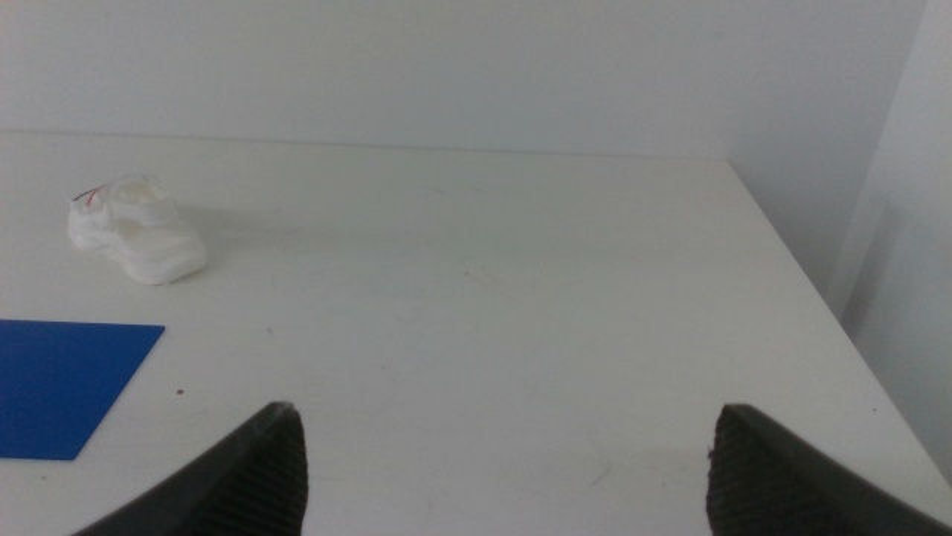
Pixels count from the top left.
end effector advance needed to reach the shoe near x=137, y=237 (centimeters) = 31.6
the shoe near x=137, y=237 L-R distance from jaws (centimeters) = 22.7 left
